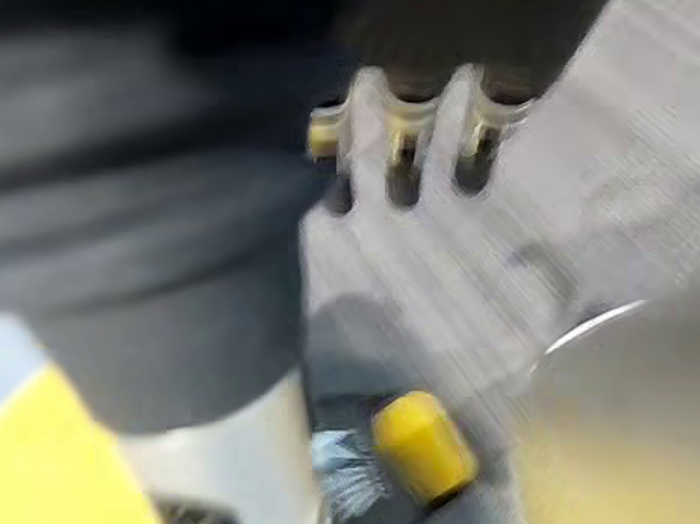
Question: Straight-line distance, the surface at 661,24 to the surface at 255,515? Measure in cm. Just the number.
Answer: 70.7

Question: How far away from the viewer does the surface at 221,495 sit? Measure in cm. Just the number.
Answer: 6.9

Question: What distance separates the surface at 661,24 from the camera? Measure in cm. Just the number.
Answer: 54.4

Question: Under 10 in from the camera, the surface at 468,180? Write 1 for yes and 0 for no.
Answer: 1

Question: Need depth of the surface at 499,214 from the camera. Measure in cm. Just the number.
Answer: 59.7

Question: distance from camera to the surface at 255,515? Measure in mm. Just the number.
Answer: 75

